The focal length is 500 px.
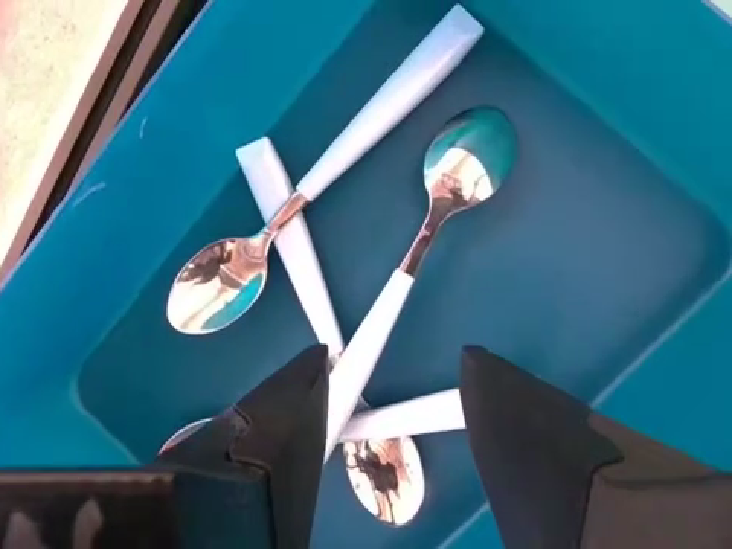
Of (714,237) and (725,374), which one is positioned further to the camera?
(714,237)

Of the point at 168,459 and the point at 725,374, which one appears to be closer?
the point at 168,459

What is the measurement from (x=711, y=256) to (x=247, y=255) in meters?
0.17

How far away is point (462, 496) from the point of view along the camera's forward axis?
19.9 cm

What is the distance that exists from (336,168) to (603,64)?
97 millimetres

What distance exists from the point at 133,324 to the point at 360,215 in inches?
4.34

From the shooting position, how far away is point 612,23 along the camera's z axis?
0.487 feet

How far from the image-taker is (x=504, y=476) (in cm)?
8.3

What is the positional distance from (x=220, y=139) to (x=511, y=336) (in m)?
0.13

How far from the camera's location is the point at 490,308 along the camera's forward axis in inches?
7.57

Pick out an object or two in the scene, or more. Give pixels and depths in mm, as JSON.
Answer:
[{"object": "white-handled spoons", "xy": [383, 311], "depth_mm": 187}]

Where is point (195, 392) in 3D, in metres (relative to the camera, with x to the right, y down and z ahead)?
(-0.074, 0.051, 0.212)

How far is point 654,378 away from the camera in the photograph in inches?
7.03

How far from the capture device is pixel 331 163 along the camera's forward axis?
0.19 metres

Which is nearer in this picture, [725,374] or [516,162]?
[725,374]

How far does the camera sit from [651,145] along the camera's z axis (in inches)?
7.01

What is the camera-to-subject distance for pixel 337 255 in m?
0.20

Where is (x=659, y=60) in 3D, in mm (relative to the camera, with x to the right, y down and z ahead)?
(87, -63, 148)
